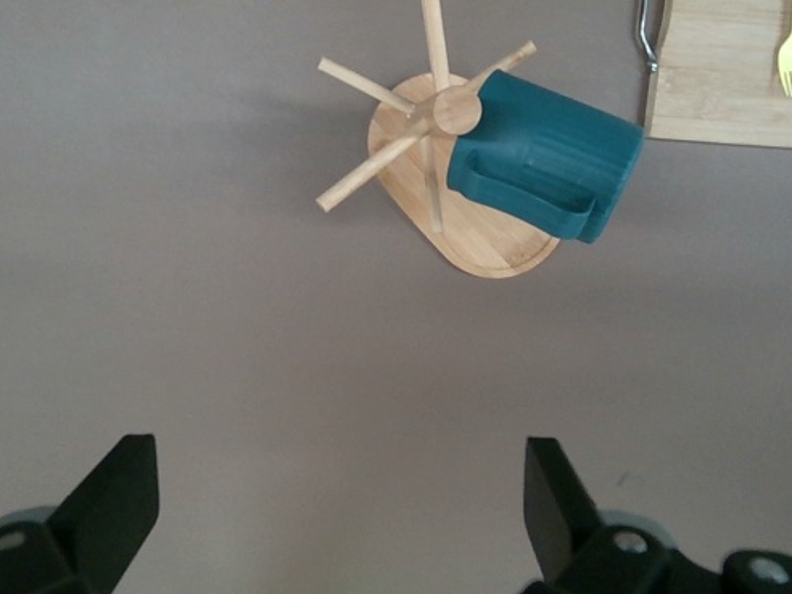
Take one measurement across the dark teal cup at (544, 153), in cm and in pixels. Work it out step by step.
True span ≈ 7.4 cm
Edge pixels: (517, 216), (569, 98)
Span in pixels = √((569 − 517)² + (216 − 98)²) = 129 px
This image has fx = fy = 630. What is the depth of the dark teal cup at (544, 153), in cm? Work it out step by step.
Depth = focal length × true span ÷ span in pixels = 630 × 7.4 ÷ 129 = 36.1 cm
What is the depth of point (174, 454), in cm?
64.8
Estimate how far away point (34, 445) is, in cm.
64.4
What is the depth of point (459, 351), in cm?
63.5
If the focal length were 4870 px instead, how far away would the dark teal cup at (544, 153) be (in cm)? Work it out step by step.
Depth = focal length × true span ÷ span in pixels = 4870 × 7.4 ÷ 129 = 279.4 cm
